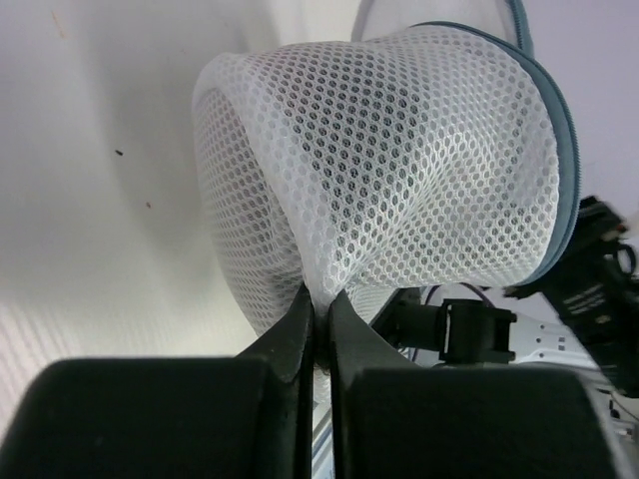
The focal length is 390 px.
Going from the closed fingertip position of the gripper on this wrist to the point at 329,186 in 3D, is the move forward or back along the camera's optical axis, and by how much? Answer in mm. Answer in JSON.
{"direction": "back", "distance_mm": 26}

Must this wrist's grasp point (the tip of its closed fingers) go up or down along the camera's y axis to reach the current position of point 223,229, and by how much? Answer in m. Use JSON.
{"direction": "up", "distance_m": 0.025}

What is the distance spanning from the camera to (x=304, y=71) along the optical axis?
0.438 feet

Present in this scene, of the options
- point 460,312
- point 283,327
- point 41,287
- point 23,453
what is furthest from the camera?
point 460,312

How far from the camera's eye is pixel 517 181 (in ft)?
0.497

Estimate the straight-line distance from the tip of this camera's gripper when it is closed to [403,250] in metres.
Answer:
0.037

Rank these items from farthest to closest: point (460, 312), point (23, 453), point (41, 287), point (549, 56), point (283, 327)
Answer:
1. point (549, 56)
2. point (460, 312)
3. point (41, 287)
4. point (283, 327)
5. point (23, 453)

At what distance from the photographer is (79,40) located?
0.197 m

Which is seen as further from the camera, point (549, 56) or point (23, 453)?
point (549, 56)

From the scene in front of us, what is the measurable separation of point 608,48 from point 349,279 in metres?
0.681

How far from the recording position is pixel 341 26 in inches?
16.77

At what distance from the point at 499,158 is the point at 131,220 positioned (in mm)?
192

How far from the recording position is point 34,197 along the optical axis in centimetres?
18.2

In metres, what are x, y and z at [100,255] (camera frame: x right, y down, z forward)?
(-0.117, 0.006, 0.209)

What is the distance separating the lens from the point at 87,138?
0.661ft

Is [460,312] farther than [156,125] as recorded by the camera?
Yes

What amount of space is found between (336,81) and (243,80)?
3.1cm

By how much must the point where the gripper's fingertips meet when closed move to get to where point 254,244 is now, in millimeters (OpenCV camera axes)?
(-24, -18, 3)

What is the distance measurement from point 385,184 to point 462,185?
1.57 inches

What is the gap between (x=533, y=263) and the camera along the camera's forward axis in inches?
6.30

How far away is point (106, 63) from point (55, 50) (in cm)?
2.5

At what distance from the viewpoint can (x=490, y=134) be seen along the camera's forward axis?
0.148 meters

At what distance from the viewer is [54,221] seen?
0.189 m

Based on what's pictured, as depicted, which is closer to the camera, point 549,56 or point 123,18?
point 123,18

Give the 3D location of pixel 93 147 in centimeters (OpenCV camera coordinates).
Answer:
(-11.9, -5.1, 20.4)

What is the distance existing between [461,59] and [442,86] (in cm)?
2.1

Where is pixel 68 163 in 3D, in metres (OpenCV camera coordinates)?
(-0.125, -0.041, 0.194)
